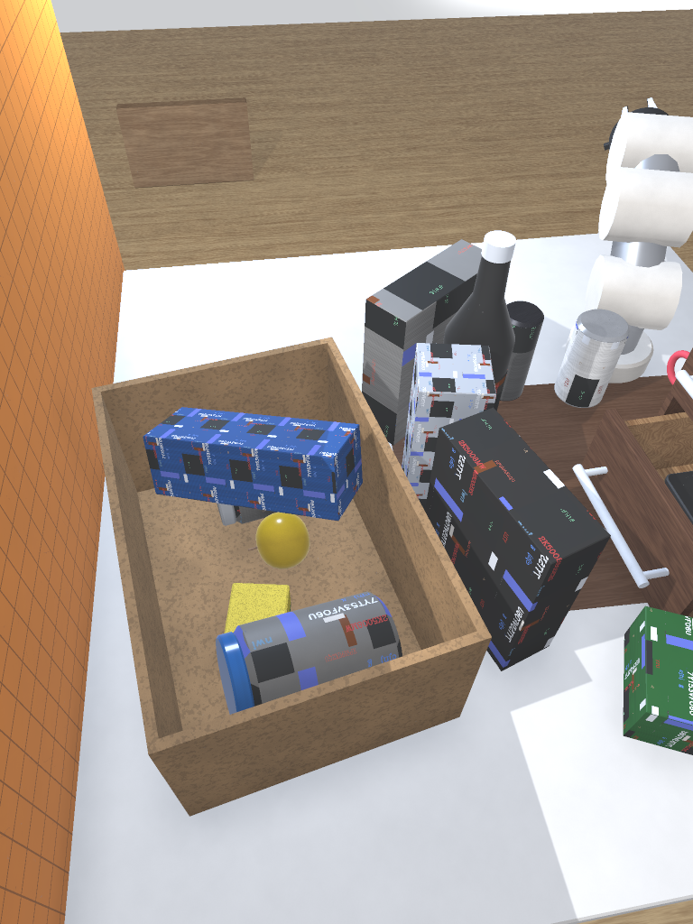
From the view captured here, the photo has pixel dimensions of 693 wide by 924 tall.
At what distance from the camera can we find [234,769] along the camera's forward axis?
52.8 centimetres

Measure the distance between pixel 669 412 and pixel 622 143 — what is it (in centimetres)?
36.4

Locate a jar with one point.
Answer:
[304,649]

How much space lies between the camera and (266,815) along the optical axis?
22.81 inches

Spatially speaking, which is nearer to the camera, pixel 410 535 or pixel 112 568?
pixel 410 535

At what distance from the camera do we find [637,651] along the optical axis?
0.640m

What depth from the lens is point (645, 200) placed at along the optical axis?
2.666ft

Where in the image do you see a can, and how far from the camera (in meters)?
(591, 357), 0.845 meters

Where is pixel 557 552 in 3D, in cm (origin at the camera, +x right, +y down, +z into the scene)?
(16.5, 7.1, 51.9)

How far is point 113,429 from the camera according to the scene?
0.704 metres

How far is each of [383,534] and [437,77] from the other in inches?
151.19

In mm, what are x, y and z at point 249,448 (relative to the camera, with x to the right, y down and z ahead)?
(-88, -12, 604)

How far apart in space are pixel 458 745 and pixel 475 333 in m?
0.404

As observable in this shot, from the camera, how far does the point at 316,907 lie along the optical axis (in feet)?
1.760

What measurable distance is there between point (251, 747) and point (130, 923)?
18.0 cm

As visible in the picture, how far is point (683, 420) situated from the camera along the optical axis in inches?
29.93

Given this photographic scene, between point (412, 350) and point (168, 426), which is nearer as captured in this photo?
point (168, 426)

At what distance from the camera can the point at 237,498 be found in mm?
637

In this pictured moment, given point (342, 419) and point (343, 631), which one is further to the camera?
point (342, 419)
